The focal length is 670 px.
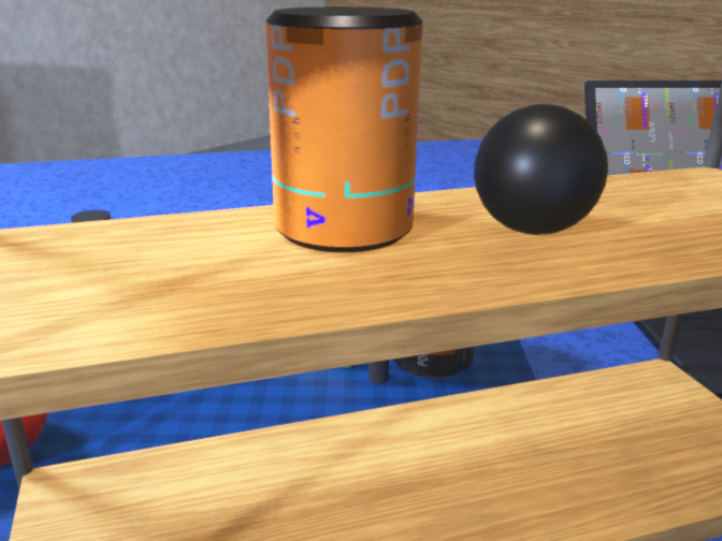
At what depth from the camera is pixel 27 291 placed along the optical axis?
290 mm

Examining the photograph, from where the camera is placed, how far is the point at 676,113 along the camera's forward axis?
0.747 m

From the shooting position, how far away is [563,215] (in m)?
0.328

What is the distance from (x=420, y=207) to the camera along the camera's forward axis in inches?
15.56

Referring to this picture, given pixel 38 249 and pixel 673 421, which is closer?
pixel 38 249

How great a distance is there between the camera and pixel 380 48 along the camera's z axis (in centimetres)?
29.2

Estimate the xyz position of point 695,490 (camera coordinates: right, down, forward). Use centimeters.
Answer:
(20.4, 13.4, 41.3)

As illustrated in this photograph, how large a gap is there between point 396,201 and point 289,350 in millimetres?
105

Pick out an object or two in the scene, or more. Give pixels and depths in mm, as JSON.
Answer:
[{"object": "ball", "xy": [540, 170], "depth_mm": 317}, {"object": "can", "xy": [344, 125], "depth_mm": 302}]

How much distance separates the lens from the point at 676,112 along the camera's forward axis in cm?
74.8

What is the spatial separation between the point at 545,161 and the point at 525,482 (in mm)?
208

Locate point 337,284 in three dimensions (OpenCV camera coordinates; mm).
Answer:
(-10, 6, 300)

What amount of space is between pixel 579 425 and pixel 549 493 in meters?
0.076

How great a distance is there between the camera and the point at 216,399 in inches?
20.36

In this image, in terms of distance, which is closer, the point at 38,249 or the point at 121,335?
the point at 121,335

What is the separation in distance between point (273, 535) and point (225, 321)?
16.6 cm

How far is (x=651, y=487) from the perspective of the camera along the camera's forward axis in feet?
1.357
